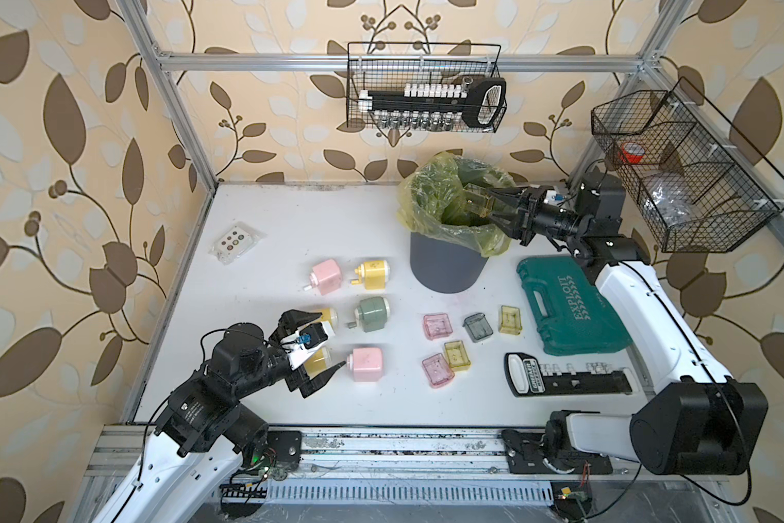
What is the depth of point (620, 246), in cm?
56.4
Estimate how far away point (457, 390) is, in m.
0.838
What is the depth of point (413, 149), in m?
1.159
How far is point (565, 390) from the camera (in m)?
0.839
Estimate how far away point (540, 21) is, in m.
0.872
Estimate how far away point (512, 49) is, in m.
0.918
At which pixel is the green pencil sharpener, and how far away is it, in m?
(371, 313), 0.866 m
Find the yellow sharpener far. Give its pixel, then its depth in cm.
(372, 275), 94.4 cm
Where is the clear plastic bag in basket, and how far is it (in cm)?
(672, 201), 71.2 cm
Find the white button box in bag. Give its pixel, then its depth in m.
(237, 239), 1.051 m
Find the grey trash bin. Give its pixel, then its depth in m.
(439, 270), 1.002 m
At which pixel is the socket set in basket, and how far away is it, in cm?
(481, 102), 85.0 cm
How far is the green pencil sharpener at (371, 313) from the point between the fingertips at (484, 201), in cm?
35.3
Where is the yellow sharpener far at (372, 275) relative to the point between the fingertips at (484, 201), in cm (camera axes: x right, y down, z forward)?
-22.0, 17.2, 19.7
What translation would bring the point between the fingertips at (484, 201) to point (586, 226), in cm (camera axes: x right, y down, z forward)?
11.7, 4.6, -14.7
